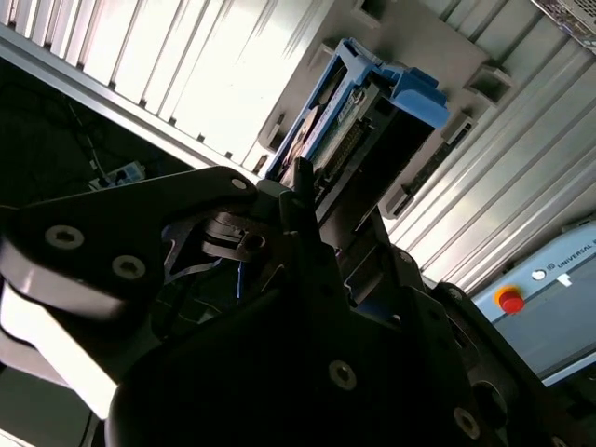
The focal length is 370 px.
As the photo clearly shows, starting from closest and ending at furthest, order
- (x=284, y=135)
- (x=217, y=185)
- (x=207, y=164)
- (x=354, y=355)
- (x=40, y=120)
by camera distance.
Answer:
(x=354, y=355), (x=217, y=185), (x=284, y=135), (x=207, y=164), (x=40, y=120)

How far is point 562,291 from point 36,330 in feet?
1.977

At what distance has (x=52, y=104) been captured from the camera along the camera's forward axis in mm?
1275

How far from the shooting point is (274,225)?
11.4 centimetres

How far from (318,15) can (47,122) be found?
1304 mm

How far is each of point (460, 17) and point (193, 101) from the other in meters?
0.307

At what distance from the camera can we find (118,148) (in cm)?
133.9

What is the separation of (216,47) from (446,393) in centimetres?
42.0

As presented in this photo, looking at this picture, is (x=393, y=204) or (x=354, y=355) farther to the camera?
(x=393, y=204)

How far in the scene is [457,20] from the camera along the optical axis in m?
0.378

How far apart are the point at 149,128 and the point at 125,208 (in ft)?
1.367

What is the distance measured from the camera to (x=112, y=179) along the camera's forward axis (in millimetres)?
1395

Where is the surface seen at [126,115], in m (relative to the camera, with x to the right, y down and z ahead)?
(-0.210, -0.131, 0.450)

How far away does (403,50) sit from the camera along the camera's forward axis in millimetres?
391

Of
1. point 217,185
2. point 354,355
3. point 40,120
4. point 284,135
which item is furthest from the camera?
point 40,120

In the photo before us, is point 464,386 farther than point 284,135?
No

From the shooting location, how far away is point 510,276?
0.496 m

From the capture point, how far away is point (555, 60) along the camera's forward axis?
15.47 inches

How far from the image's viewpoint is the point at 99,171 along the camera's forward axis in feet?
4.540

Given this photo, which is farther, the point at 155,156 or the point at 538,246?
the point at 155,156

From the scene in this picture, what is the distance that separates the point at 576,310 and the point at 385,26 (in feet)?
1.542

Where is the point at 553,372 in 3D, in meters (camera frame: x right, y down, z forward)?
(0.405, 0.237, 0.575)

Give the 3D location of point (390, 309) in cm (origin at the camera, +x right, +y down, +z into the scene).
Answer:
(2.7, 2.5, 10.5)
